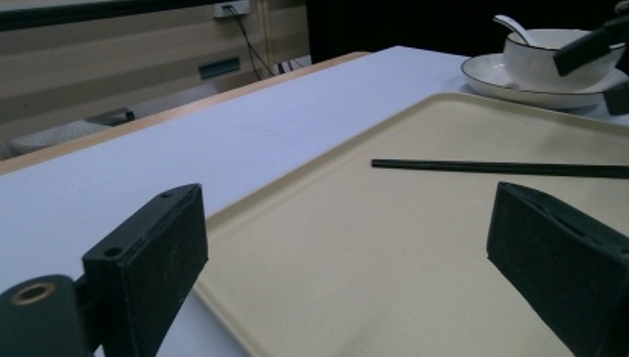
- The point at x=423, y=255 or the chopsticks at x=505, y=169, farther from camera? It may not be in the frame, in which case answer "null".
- The farther one is the chopsticks at x=505, y=169.
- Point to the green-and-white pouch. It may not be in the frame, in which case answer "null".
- null
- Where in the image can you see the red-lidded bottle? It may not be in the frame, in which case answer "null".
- null
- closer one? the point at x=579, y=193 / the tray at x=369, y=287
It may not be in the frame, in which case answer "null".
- Going with the tray at x=369, y=287.
